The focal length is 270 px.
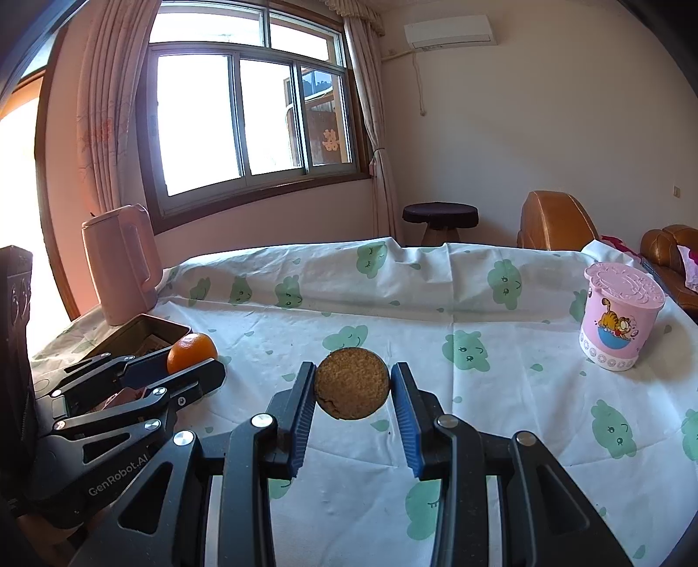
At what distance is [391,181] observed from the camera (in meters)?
2.156

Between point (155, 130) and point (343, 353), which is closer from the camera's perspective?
point (343, 353)

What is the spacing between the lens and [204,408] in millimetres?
204

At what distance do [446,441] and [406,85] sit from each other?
2701 millimetres

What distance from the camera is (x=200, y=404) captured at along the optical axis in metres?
0.208

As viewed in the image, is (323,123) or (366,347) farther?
(323,123)

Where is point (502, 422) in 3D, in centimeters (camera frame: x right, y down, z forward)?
(11.1, 9.0, 16.0)

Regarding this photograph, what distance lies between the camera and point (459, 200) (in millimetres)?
2111

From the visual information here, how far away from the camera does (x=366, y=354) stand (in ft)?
0.369

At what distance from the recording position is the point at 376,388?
0.352ft

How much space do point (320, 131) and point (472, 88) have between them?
136.4cm

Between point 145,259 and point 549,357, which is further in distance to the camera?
point 145,259

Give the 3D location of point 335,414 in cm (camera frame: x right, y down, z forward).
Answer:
(-0.7, 4.9, 10.9)

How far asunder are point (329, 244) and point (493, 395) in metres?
0.300

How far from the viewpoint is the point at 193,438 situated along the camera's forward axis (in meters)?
0.064

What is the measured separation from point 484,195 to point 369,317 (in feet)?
7.193

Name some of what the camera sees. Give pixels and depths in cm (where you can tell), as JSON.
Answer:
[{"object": "pink lidded cartoon cup", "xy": [620, 323]}, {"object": "round brown biscuit", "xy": [351, 383], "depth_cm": 10.8}, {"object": "worktop", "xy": [502, 419], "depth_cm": 16.3}]

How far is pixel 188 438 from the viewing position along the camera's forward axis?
0.207 feet
